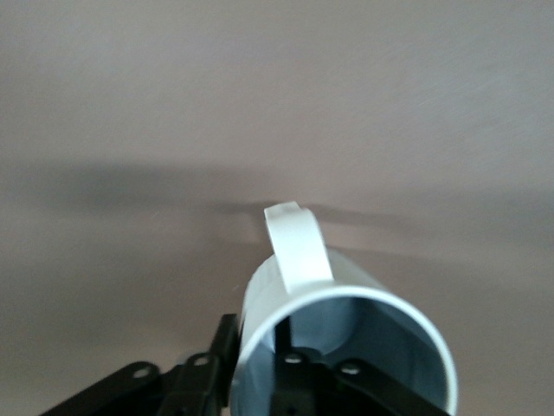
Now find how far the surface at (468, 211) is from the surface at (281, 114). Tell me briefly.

~11.9 cm

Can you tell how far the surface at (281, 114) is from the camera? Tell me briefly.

About 18.7 cm.

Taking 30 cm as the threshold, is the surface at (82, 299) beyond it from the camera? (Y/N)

N

